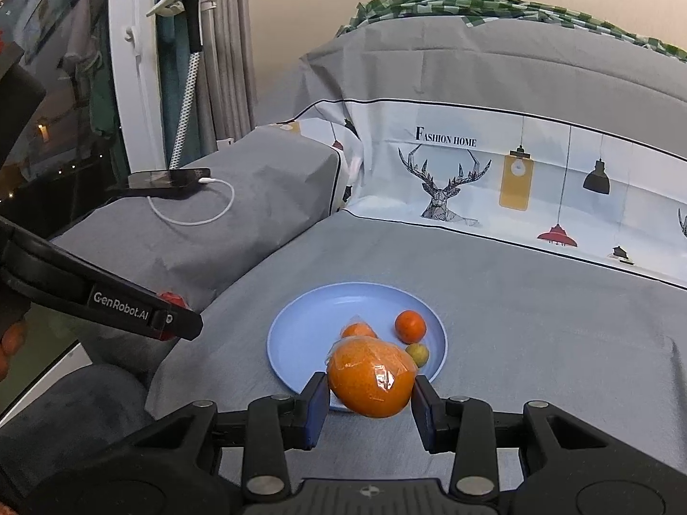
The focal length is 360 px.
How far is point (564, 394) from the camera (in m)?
0.341
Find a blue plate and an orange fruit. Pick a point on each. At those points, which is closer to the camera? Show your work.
Blue plate: pixel (304, 331), depth ≈ 41.7 cm
Orange fruit: pixel (370, 374), depth ≈ 13.0 cm
Comparison: 13.0 < 41.7
Answer: orange fruit
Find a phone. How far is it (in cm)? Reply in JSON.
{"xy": [175, 182], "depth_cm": 39.6}
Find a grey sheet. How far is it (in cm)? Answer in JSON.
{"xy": [619, 348], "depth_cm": 38.6}
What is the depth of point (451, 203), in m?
0.707
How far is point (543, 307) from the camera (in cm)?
46.2
